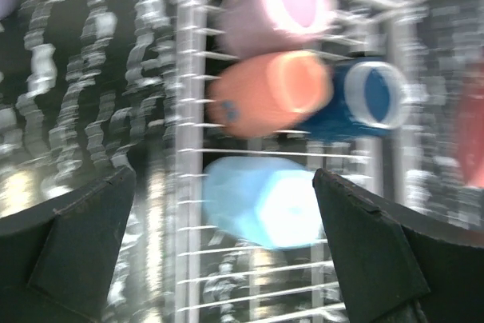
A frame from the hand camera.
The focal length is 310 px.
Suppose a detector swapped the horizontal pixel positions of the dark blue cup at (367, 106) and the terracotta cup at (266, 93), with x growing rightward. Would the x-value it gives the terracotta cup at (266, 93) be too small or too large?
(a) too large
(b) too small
a
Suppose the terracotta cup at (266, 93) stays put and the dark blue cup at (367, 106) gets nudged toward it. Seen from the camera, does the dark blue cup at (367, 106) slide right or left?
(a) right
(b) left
b
